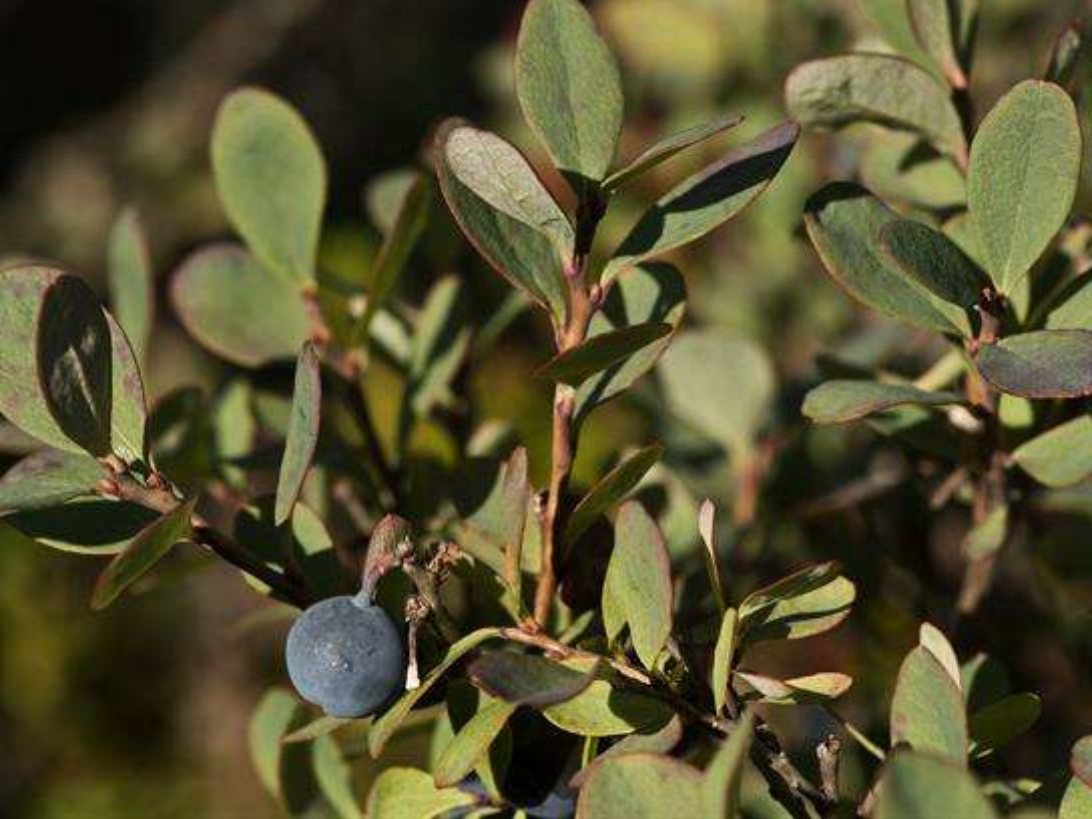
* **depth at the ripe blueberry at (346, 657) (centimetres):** 14.1
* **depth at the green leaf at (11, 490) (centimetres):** 14.0
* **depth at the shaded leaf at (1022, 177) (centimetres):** 14.5
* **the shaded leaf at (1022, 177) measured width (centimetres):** 0.7
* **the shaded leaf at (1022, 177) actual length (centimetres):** 1.4
